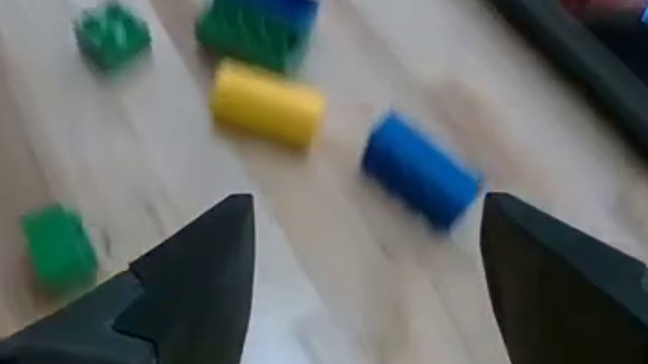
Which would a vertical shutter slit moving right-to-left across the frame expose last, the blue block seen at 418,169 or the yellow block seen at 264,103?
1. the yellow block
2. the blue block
1
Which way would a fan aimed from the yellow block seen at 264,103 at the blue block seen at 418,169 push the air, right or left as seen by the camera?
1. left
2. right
2
